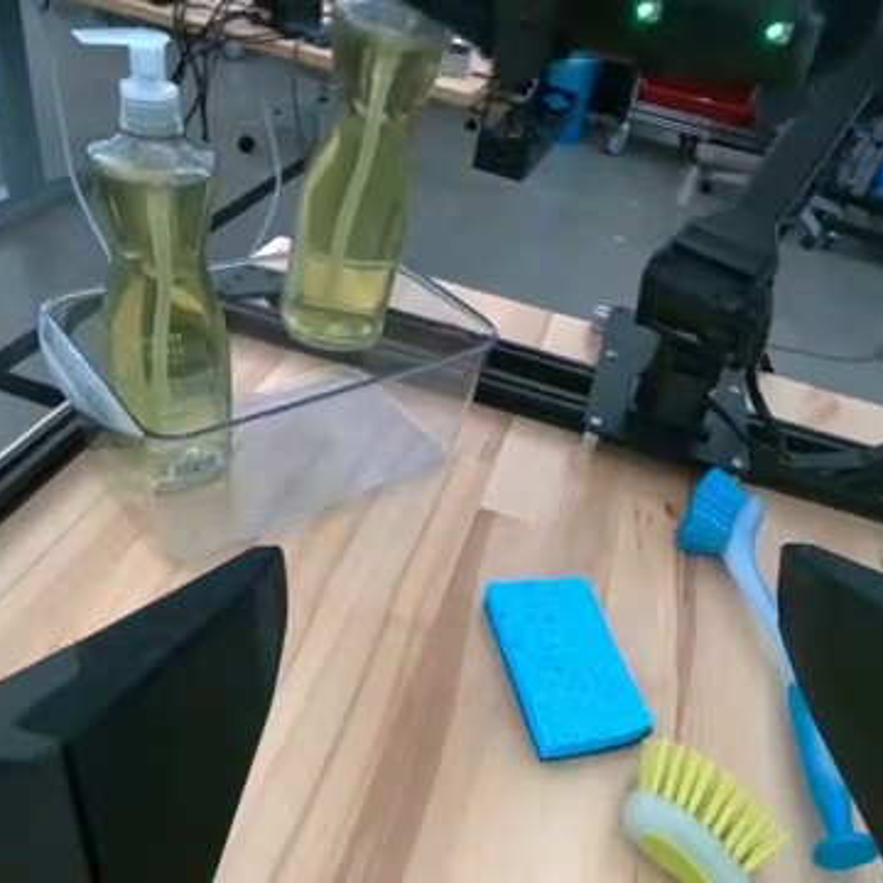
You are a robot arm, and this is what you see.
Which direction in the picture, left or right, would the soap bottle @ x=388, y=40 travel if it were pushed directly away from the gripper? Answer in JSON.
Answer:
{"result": "left"}
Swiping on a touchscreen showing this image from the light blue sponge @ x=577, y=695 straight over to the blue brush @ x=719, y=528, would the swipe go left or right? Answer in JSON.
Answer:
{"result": "right"}
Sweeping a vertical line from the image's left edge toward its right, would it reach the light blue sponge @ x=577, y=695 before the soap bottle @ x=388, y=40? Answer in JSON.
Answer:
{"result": "no"}
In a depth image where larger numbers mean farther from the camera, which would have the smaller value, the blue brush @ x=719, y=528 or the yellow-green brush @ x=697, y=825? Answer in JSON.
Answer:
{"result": "the yellow-green brush"}
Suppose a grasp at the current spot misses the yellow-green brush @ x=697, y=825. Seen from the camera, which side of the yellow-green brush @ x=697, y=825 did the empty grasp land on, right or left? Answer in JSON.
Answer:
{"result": "left"}
